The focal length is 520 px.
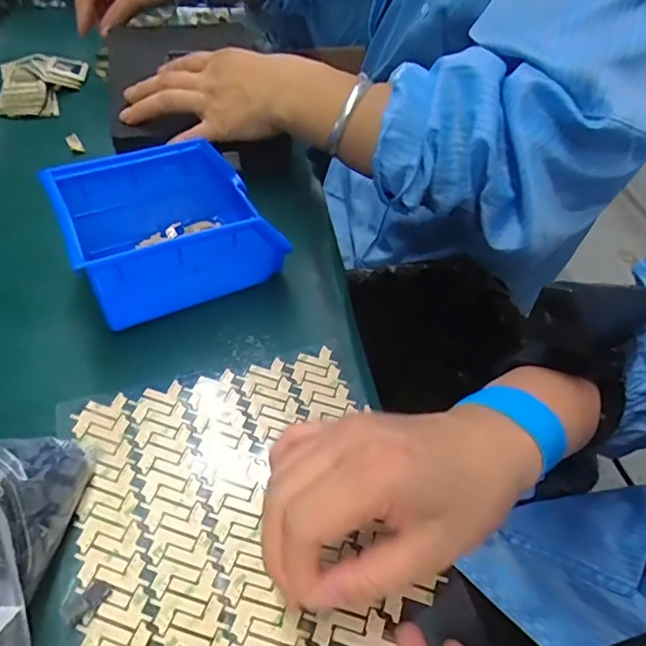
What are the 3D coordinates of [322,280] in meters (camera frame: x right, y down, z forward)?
(0.000, -0.033, 0.401)

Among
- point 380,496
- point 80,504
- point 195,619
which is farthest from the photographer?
point 80,504

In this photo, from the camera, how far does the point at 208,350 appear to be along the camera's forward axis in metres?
0.35

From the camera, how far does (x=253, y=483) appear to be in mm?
289

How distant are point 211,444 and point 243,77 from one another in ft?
0.97

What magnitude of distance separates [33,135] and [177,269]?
0.31 m

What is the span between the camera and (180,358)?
34.4cm

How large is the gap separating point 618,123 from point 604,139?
1.3 centimetres

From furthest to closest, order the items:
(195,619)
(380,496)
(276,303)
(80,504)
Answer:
(276,303), (80,504), (195,619), (380,496)

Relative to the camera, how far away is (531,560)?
372mm

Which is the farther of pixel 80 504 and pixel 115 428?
pixel 115 428

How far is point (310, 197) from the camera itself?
1.540 feet

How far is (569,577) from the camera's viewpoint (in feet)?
1.12

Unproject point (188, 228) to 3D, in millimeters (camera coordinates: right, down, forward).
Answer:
(-109, -77, 421)

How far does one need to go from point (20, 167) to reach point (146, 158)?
187 mm

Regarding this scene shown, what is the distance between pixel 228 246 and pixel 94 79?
1.341ft

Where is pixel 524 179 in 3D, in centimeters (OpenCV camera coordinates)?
(13.3, -9.5, 34.1)

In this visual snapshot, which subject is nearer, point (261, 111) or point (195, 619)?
point (195, 619)

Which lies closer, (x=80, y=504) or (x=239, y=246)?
(x=80, y=504)

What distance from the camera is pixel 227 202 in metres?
0.43

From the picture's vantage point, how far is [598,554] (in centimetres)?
34.0

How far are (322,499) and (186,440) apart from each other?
5.34 inches

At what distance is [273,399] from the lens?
0.33m
